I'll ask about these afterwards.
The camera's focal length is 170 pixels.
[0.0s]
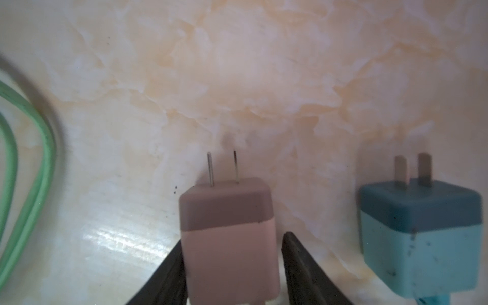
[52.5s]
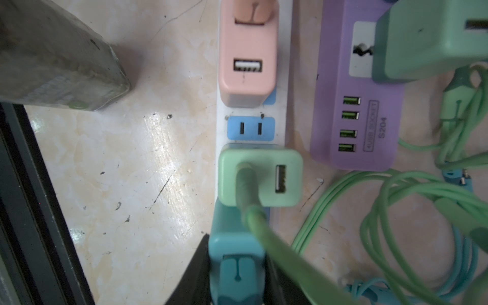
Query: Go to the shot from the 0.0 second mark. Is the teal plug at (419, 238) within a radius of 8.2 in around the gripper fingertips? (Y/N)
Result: Y.
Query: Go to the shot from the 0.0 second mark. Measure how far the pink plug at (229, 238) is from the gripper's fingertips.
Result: 1.1 in.
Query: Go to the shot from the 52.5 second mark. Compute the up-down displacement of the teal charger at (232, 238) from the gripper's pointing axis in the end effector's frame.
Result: Should be 0.9 in up.
